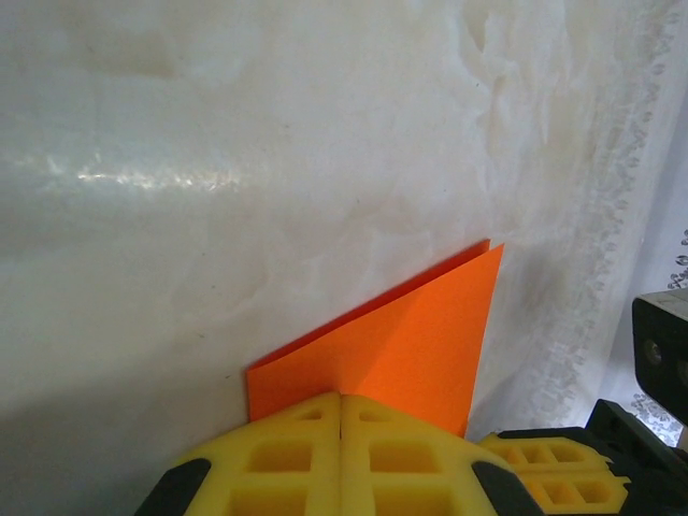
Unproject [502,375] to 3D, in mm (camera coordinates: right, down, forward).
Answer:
(76, 53, 194)

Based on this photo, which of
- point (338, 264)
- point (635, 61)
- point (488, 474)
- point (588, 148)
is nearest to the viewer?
point (488, 474)

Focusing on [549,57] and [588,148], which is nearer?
[549,57]

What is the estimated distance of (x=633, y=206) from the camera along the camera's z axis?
0.386 meters

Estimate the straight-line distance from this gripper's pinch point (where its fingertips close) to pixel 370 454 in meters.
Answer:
0.024

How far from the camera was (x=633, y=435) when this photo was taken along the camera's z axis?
171 millimetres

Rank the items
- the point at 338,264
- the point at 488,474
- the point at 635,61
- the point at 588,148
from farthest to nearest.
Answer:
the point at 635,61, the point at 588,148, the point at 338,264, the point at 488,474

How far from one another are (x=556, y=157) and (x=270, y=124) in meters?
0.152

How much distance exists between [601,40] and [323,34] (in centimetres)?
17.7

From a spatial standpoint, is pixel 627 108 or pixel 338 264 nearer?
pixel 338 264

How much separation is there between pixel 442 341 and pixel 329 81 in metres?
0.088

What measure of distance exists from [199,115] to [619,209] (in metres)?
0.367

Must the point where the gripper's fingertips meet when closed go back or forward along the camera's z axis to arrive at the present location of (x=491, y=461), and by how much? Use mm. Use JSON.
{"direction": "back", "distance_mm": 29}

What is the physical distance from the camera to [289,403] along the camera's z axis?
0.274ft

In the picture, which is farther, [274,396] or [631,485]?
[631,485]

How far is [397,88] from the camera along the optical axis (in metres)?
0.086

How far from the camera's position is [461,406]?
159mm

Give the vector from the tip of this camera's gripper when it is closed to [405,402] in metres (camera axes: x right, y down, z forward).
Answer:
(0.019, 0.007, 0.029)

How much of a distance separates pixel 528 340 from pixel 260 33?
0.201 m

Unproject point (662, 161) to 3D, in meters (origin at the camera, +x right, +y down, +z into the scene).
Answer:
(0.373, -0.114, 0.479)

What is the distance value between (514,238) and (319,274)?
0.106 metres

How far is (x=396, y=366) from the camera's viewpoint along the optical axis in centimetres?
11.3

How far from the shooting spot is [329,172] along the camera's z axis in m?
0.077

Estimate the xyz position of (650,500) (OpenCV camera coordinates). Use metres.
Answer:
(0.102, 0.078, 0.136)

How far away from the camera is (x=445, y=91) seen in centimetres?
10.0

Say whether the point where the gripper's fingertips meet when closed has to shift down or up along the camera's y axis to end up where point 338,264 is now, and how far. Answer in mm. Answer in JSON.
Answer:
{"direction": "up", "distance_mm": 34}

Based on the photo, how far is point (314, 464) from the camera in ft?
0.209
